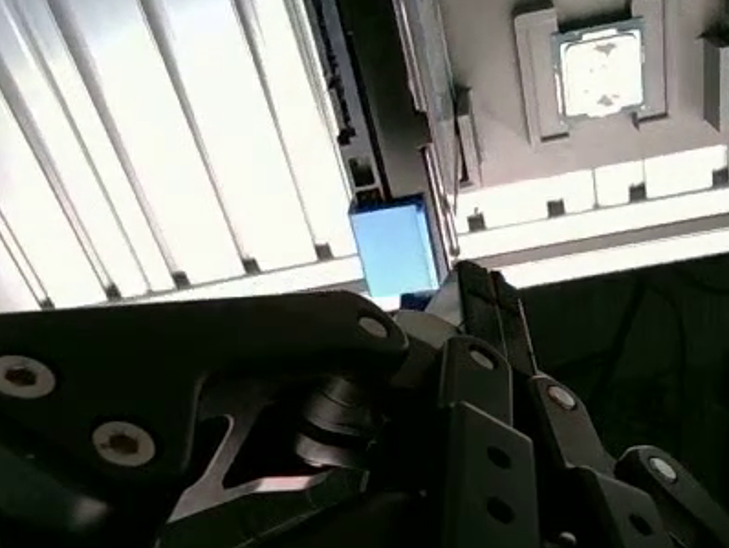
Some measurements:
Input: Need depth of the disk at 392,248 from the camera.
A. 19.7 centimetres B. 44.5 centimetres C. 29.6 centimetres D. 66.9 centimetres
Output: A
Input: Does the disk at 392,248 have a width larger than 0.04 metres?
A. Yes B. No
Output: B
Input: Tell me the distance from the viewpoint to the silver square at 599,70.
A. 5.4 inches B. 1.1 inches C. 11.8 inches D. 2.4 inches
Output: C
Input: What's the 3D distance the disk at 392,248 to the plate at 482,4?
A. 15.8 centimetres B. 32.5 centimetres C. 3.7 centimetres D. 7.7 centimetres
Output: A
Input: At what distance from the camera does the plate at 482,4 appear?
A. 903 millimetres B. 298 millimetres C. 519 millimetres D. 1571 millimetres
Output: B
